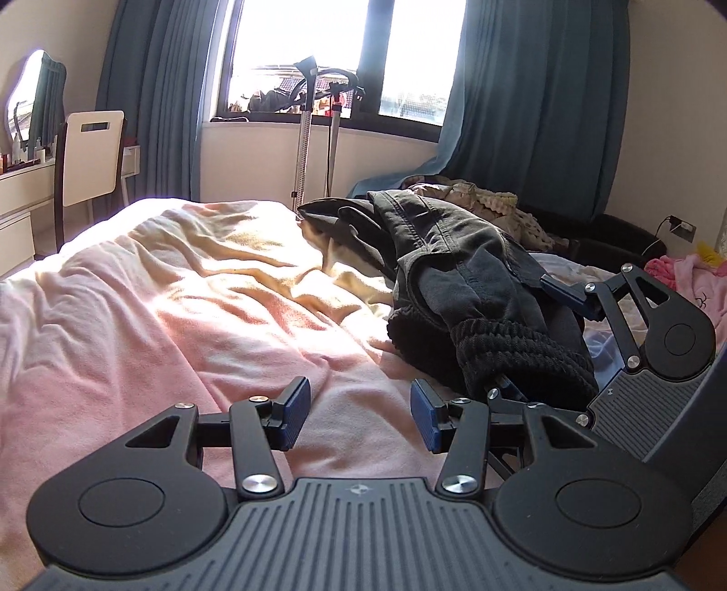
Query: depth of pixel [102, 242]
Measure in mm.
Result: 345
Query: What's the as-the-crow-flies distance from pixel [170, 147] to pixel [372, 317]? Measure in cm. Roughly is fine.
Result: 164
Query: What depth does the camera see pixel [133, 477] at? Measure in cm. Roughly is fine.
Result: 5
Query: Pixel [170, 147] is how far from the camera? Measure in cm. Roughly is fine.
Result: 140
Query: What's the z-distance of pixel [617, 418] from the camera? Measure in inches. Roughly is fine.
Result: 5
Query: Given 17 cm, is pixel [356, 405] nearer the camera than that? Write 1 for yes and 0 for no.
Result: 0
